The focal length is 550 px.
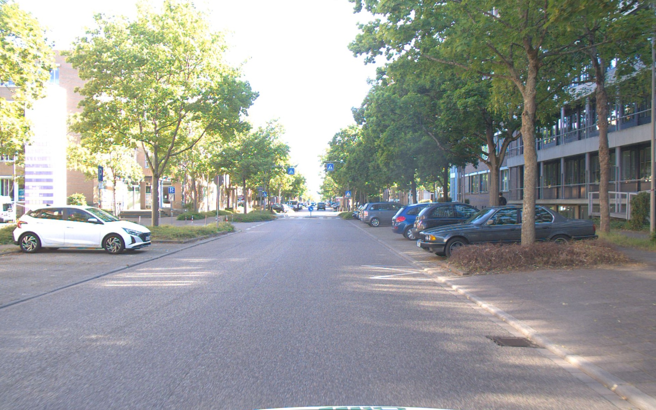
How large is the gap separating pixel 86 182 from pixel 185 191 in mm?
19498

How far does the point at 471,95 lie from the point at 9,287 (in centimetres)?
2163

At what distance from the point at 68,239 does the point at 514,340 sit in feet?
48.9

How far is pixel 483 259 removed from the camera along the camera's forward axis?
12.5m

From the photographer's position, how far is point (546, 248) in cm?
1257

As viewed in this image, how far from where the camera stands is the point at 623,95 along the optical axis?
2056 centimetres

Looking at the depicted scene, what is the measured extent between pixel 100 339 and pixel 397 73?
10.3m

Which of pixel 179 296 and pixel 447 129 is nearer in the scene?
pixel 179 296

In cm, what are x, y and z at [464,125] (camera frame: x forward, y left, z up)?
(3207, -763, 422)

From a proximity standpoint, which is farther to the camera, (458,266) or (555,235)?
(555,235)

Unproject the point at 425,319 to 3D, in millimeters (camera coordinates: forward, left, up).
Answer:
(7525, -1257, -1536)

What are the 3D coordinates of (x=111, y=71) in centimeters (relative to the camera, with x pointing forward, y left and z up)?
(2688, 1081, 603)

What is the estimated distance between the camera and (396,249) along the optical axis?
751 inches

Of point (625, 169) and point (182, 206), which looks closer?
point (625, 169)

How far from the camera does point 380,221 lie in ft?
124

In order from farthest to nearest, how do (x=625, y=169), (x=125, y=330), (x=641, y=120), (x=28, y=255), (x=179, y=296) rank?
(x=625, y=169)
(x=641, y=120)
(x=28, y=255)
(x=179, y=296)
(x=125, y=330)

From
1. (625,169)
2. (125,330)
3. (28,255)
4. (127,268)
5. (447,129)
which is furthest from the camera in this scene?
(625,169)

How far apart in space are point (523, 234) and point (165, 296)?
821 cm

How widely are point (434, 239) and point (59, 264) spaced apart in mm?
10115

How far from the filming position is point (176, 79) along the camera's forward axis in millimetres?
27164

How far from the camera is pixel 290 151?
75743 mm

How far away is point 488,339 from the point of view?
21.1 ft

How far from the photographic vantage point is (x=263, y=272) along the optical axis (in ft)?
40.6
